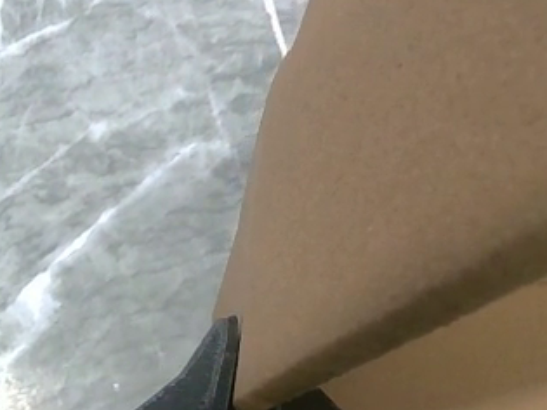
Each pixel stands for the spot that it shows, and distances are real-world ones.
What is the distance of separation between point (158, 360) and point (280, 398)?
142 millimetres

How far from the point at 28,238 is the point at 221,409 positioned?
0.160 metres

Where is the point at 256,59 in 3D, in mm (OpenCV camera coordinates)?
(-7, -59, 285)

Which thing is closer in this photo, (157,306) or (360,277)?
(360,277)

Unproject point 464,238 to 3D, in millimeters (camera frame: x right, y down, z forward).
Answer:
(19, 3, 69)

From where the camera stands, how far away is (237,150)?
10.49 inches

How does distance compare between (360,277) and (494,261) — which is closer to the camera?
(494,261)

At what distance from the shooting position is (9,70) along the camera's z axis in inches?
9.98

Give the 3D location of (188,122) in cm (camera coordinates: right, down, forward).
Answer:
(-3.3, -3.1, 26.6)

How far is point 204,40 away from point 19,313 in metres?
0.130

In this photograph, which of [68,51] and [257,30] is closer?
[68,51]

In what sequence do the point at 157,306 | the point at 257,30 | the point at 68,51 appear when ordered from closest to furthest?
the point at 157,306
the point at 68,51
the point at 257,30

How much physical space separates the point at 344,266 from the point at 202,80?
19.5cm

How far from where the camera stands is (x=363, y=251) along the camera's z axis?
0.288 ft

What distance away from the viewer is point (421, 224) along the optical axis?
0.077 meters

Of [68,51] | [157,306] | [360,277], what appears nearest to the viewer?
[360,277]

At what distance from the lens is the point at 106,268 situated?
0.236m

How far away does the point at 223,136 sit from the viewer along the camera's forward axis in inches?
10.52

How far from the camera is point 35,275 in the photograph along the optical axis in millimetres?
229

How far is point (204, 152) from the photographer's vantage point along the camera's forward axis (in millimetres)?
263

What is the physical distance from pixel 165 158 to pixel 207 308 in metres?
0.059

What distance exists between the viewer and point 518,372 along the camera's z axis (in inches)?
8.62

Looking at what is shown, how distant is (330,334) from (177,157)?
0.178 m
